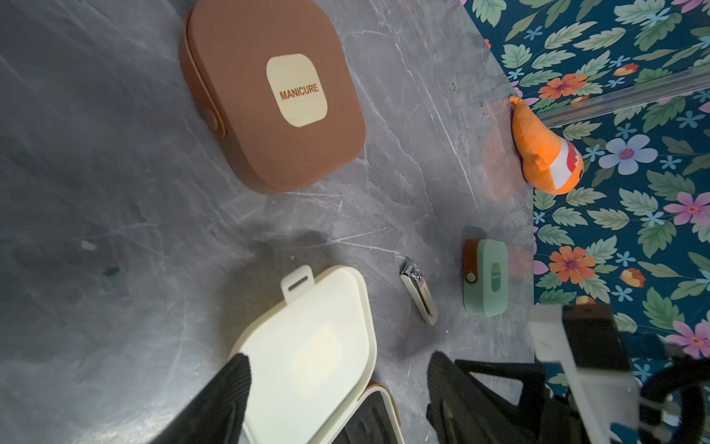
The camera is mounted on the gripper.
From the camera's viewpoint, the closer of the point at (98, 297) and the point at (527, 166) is the point at (98, 297).
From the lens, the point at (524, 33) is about 49.0 cm away.
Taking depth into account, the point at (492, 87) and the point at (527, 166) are 20.3 cm apart.
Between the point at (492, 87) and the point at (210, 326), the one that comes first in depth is the point at (210, 326).
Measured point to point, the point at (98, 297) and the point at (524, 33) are 68.8 cm apart.
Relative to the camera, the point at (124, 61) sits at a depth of 12.1 cm.
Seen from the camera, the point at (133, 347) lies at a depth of 11.8 cm.
